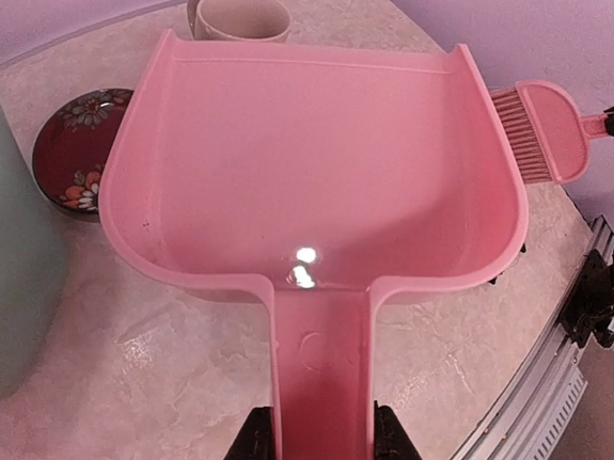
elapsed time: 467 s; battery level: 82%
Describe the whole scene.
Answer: A glossy pink dustpan is held up close to the camera over a pale, marbled surface, with a pink brush off to the right. Behind it are a light-coloured cup and a dark red round item decorated with flowers. Part of a pale, smooth object shows at the left edge, and some metallic bars are at the lower right.
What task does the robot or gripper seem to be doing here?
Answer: Sweeping with a dustpan and brush
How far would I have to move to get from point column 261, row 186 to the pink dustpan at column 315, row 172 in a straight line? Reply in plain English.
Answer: The Euclidean distance from point column 261, row 186 to the pink dustpan at column 315, row 172 measures 0.8 inches.
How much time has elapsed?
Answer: 467 s
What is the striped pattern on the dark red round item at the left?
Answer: The dark red round item has a flower pattern, not stripes.
